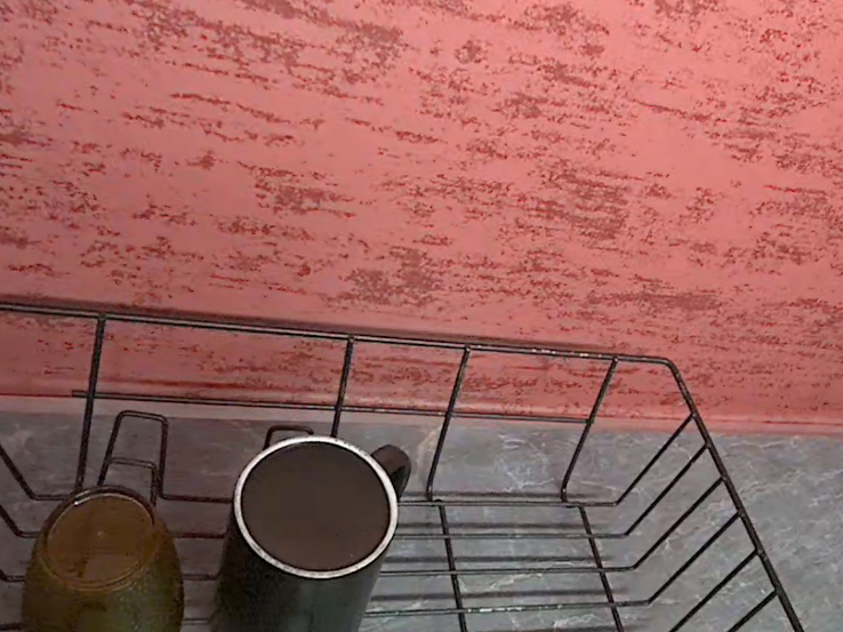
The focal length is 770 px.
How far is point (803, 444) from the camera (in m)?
0.77
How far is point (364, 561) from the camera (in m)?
0.36
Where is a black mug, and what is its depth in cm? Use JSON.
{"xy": [311, 532], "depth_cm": 36.8}
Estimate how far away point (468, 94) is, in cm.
47.2
